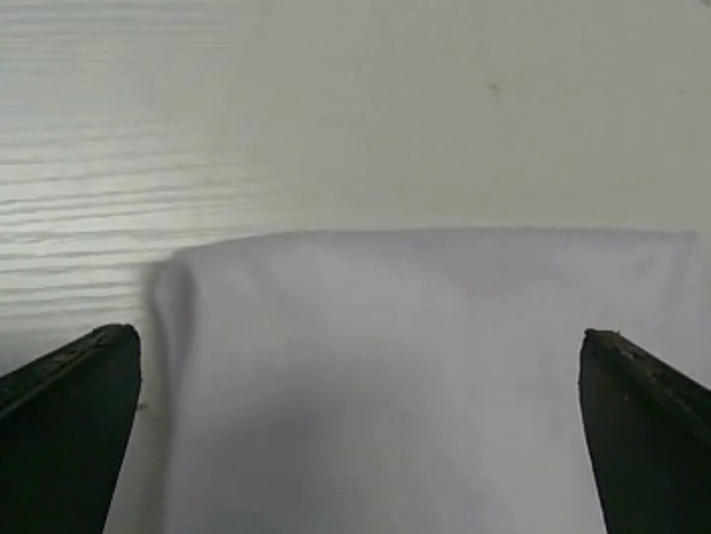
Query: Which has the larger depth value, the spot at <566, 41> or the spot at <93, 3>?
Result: The spot at <566, 41>
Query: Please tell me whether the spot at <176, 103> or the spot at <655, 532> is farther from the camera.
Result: The spot at <176, 103>
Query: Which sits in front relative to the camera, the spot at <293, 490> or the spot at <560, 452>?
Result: The spot at <293, 490>
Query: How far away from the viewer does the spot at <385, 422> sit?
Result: 10.8 inches
